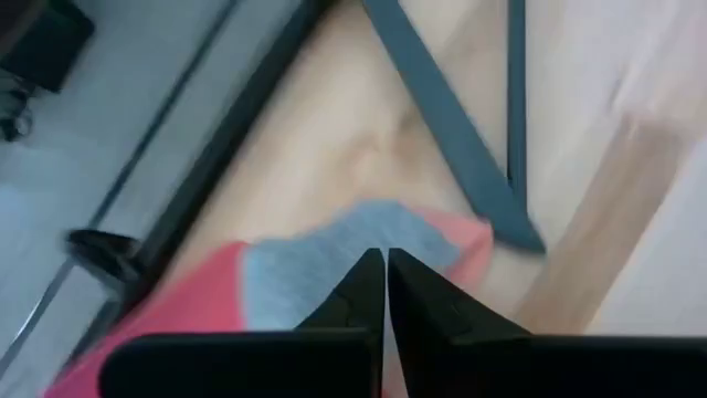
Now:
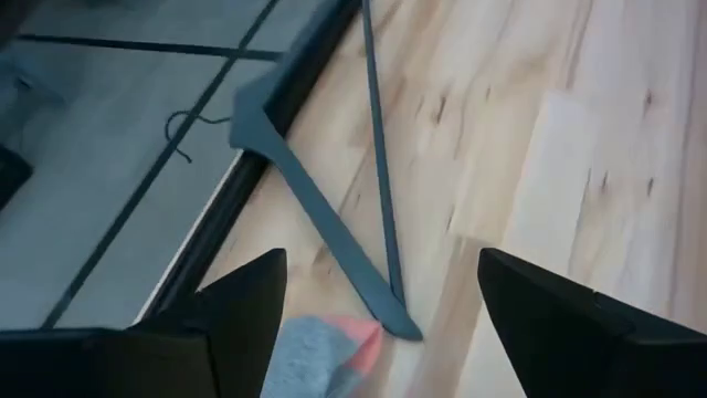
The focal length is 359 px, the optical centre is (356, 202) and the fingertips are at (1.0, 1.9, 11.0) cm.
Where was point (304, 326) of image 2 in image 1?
[384, 215]
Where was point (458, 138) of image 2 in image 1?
out of view
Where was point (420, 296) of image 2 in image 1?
[551, 192]
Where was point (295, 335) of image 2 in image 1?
[371, 222]
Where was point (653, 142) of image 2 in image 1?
out of view
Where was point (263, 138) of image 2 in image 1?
out of view
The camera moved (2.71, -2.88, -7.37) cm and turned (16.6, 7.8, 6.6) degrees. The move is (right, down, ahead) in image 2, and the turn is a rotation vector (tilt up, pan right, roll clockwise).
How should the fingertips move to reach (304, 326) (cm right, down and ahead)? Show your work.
Same point in image 1: (384, 215)
Lens distortion: small
Without the rotation = (384, 215) rotated by (-16.6, -7.8, -6.6) degrees = (343, 322)
Shift in x = 343 − 304 = 39 px
Pixels from centre = 343 − 356 = -13 px
Depth = (focal length × move right − pixels from centre × move ahead) / shift = (359 × 2.71 − (-13) × (-7.37)) / 39 = (972.89 − 95.81) / 39 = 877.08 / 39 = 22.5 cm
Right of the camera = (x − centre x) × depth / focal length = (304 − 356) × 22.5 / 359 = -3.3 cm
Down from the camera = (y − centre y) × depth / focal length = (326 − 202) × 22.5 / 359 = 7.8 cm
From the fingertips = (right, down, depth) − fingertips = (-3.3, 7.8, 22.5) − (1.0, 1.9, 11.0) = (-4.3, 5.9, 11.5) cm
Between the fingers? no
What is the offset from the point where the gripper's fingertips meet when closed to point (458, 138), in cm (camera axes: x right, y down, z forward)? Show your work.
Same point in image 1: out of view, so can't triangulate
Depth by eye ≈ 30.9 cm
Right of the camera = (x − centre x) × depth / focal length = (458 − 356) × 30.9 / 359 = 8.8 cm
Down from the camera = (y − centre y) × depth / focal length = (138 − 202) × 30.9 / 359 = -5.5 cm
From the fingertips = (right, down, depth) − fingertips = (8.8, -5.5, 30.9) − (1.0, 1.9, 11.0) = (7.8, -7.4, 19.9) cm
Between the fingers? no
